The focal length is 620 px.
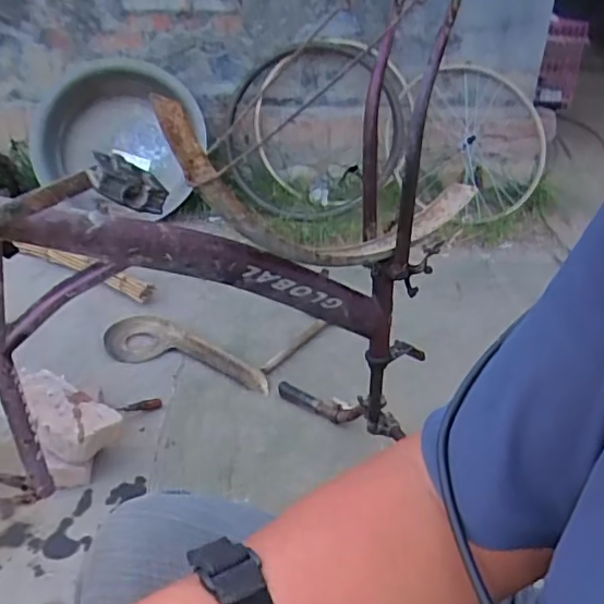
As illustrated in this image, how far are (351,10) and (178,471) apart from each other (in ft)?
3.800

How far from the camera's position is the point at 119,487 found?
1.120m

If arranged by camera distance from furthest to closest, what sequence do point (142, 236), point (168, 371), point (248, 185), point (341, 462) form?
point (248, 185) > point (168, 371) > point (341, 462) > point (142, 236)

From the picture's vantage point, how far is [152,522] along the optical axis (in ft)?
1.431

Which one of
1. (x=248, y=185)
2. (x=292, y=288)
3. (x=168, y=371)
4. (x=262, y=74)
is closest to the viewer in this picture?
(x=292, y=288)

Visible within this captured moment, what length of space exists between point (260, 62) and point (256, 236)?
107.1cm

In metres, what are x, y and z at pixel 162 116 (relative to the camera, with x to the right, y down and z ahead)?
(-0.141, -0.188, 0.629)

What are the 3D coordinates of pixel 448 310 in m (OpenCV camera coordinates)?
(0.361, 0.020, 1.529)

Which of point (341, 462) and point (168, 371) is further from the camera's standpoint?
point (168, 371)

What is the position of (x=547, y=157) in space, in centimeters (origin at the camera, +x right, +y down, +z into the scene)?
(77.8, -45.7, 196.5)

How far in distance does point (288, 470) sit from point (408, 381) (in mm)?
407

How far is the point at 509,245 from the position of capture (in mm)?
1811

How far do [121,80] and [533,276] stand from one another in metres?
1.276

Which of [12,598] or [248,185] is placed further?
[248,185]

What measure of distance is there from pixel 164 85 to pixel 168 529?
5.541ft

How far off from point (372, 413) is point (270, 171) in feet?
3.791

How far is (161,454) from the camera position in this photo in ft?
3.836

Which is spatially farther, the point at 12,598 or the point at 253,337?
the point at 253,337

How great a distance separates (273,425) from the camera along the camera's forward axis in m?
1.220

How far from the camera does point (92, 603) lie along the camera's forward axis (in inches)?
15.87

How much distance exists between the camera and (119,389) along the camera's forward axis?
1.296 metres

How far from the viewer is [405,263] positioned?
891 mm

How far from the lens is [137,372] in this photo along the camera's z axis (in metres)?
1.377
